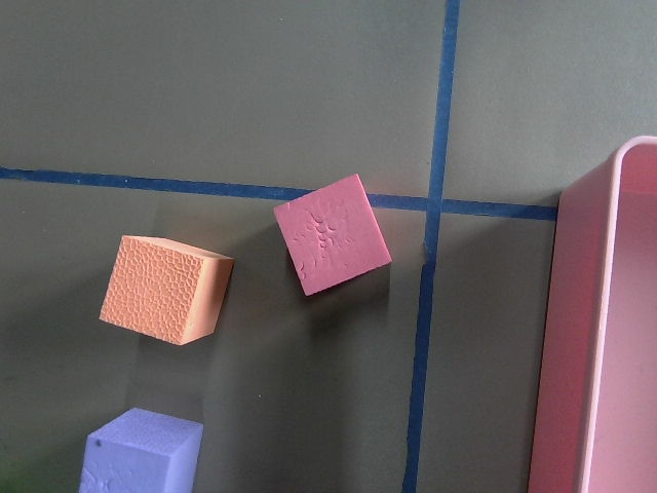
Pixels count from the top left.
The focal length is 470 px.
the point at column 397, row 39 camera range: 36 centimetres
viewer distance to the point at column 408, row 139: 36 centimetres
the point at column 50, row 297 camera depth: 39 centimetres
